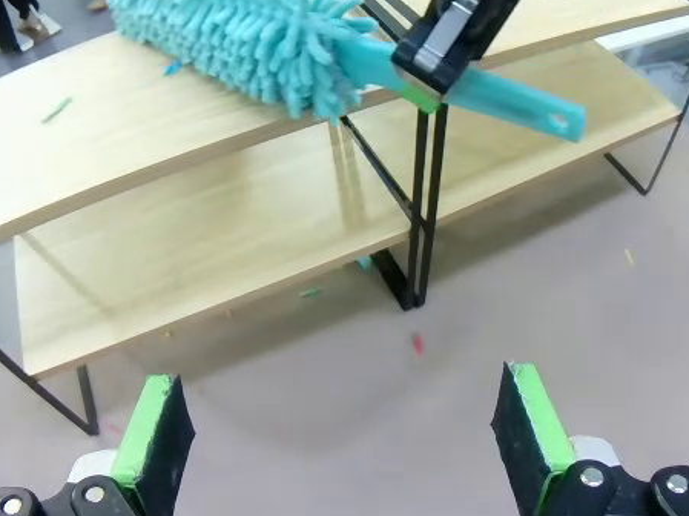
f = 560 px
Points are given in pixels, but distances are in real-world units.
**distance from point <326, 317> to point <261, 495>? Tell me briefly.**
Around 223 mm, point to point.

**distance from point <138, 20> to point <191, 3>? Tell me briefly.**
Around 85 mm, point to point.

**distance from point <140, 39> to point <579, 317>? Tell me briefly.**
Around 575 mm, point to point.

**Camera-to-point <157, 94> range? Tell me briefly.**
Around 389 mm.

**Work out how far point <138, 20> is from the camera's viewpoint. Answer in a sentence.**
The depth is 414 mm.

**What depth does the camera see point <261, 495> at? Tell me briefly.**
547 mm or so.

